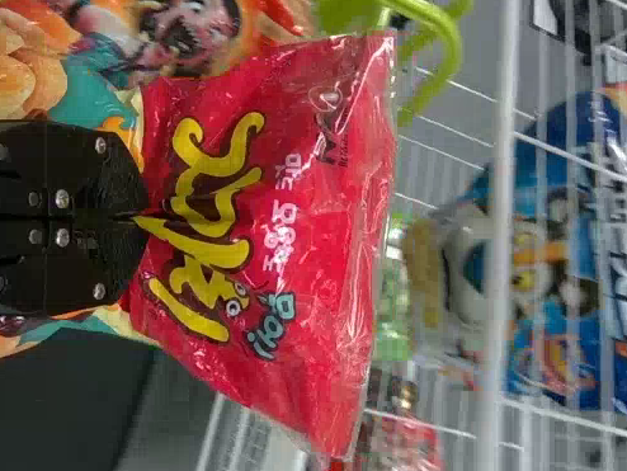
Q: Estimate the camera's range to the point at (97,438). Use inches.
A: 28.8 inches
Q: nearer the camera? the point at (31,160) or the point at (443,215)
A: The point at (31,160)
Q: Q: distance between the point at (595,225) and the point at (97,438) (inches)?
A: 27.6 inches
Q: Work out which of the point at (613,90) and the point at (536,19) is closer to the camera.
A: The point at (613,90)
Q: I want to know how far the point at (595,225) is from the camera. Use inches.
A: 15.7 inches
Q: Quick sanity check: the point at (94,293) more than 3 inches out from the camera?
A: Yes
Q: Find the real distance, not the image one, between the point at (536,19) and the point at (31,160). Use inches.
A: 84.1 inches
